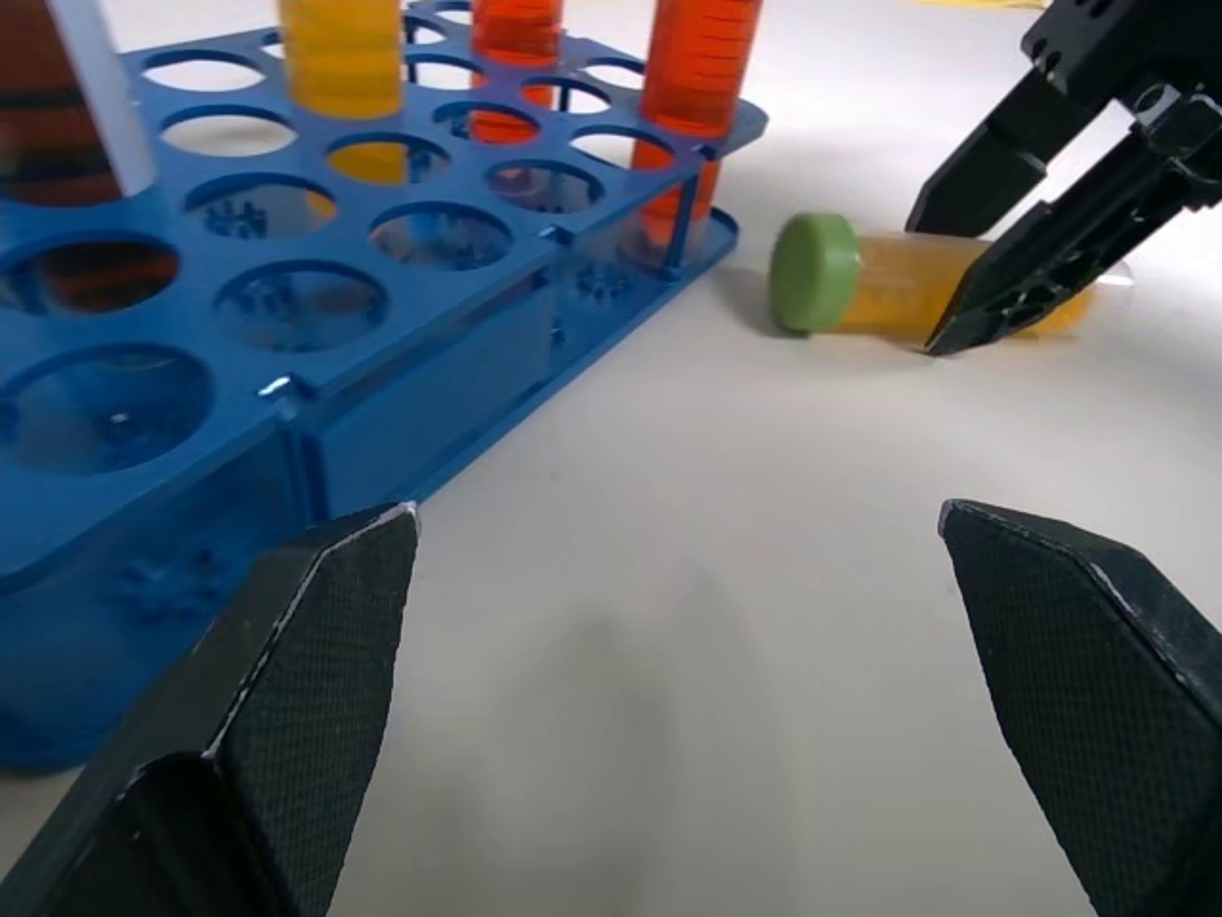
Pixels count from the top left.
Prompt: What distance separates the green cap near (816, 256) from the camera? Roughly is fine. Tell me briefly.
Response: Roughly 21 centimeters from the viewpoint.

